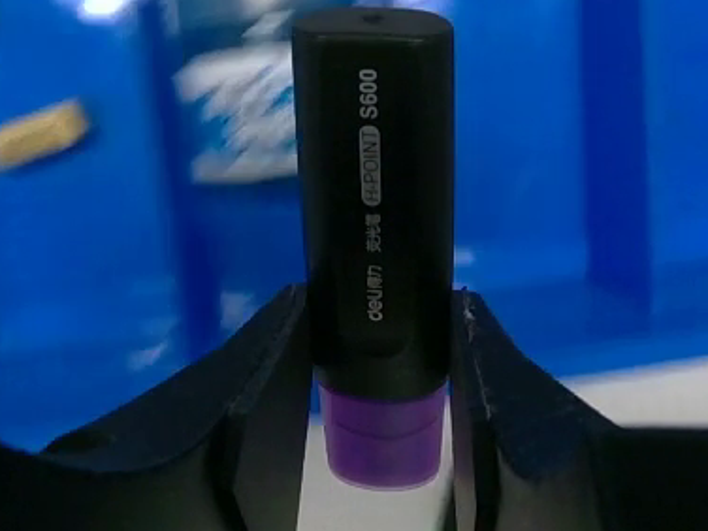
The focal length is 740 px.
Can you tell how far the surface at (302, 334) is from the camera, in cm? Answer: about 12.6 cm
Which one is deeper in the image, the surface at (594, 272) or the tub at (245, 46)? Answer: the surface at (594, 272)
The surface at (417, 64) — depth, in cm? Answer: about 10.7 cm
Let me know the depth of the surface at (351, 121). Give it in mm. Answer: about 114 mm
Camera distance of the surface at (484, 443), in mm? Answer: about 75 mm
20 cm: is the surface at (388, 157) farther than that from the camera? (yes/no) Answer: no
